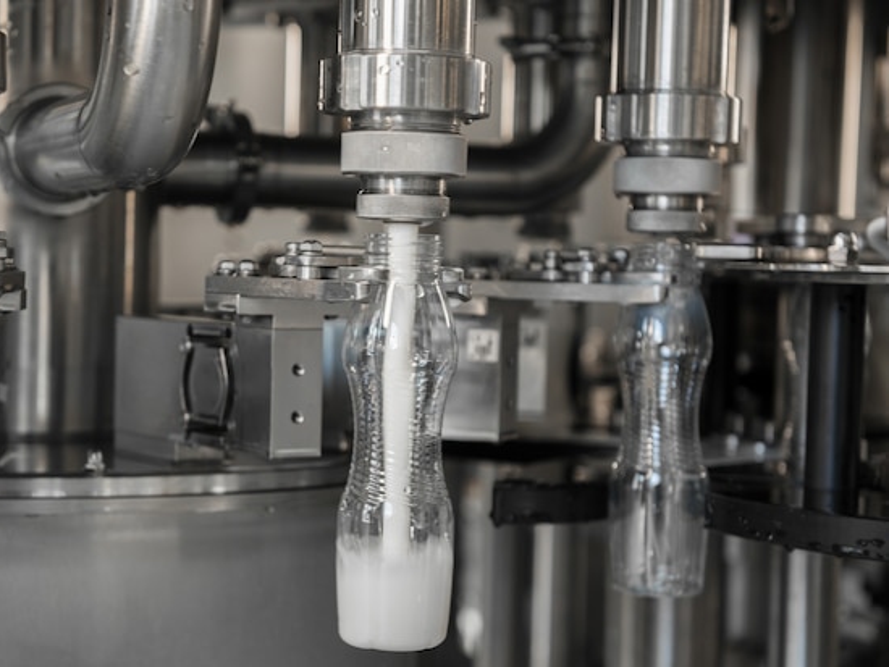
Can you tell me whether the clear plastic bottle @ (398, 456) or the horizontal pipe @ (469, 196) is closer to the camera?
clear plastic bottle

The milk stream @ (400, 385) or the black pipe @ (834, 396): which one is farther away from the camera?
black pipe

In the actual world, the horizontal pipe @ (469, 196) is how far from the milk stream @ (400, 385) (feet)?
2.0

How far apart are pixel (286, 323) and the black pipe @ (834, 396) in real space, point to point (feet)?
1.0

Taking depth into account, what's the distance between pixel (186, 73) and the clear plastic bottle @ (398, 456) (feet)?
0.7

Of pixel (256, 83) and pixel (286, 323), is the latter farther from the camera? True or false?
False

Camera-to-pixel (186, 73) range (feet)?
4.0

